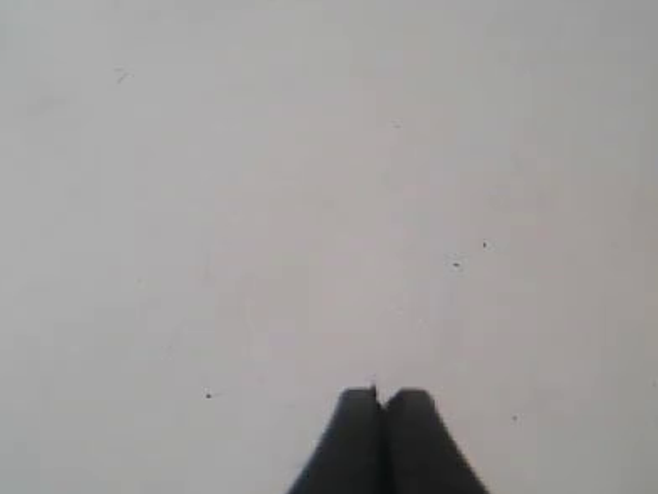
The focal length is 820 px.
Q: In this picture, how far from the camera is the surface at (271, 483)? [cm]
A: It's roughly 26.2 cm from the lens.
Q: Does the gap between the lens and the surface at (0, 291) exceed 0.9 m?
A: nope
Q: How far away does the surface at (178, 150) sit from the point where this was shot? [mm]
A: Depth: 409 mm.
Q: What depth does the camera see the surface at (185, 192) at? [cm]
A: Looks like 38.3 cm.
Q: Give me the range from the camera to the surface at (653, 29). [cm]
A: It's about 41.4 cm away.
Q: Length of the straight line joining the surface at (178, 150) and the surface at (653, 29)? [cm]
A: 24.8 cm or so.
